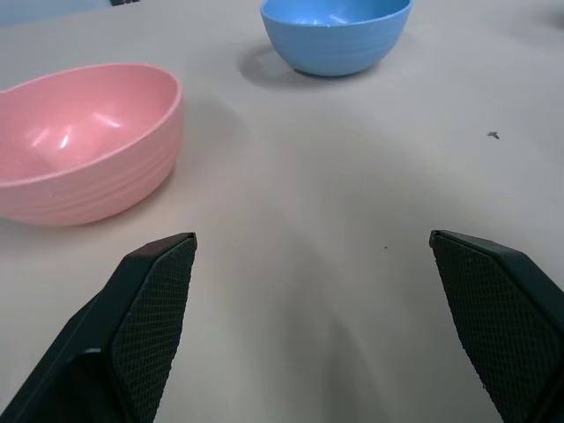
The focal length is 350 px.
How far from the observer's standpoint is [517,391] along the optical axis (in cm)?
6.5

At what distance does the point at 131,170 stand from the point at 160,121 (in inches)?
1.17

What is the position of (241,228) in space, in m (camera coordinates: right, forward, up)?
(-0.023, 0.197, -0.009)

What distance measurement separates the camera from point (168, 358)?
7.7 cm

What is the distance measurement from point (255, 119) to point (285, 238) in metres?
0.132

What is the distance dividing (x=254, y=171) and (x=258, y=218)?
0.046 metres

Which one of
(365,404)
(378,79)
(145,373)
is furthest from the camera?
(378,79)

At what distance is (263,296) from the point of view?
0.163 metres

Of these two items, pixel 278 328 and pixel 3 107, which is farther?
pixel 3 107

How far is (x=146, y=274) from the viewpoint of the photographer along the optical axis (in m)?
0.070

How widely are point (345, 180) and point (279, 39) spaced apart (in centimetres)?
15.4

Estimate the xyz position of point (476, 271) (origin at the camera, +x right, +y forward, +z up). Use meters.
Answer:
(0.045, 0.079, -0.014)

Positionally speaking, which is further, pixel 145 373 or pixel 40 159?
pixel 40 159

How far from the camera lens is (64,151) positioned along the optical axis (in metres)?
0.248

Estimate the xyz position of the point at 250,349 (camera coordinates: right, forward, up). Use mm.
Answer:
(-13, 144, -57)

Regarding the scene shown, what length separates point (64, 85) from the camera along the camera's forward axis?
0.243 metres

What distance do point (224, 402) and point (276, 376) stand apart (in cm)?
2.1

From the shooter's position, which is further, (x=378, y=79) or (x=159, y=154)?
(x=378, y=79)

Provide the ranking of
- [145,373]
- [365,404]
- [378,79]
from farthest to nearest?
[378,79] > [365,404] > [145,373]

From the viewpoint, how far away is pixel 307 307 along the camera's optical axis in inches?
6.16

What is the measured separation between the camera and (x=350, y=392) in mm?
128

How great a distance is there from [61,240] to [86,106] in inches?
4.34

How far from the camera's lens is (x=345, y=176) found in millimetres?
220
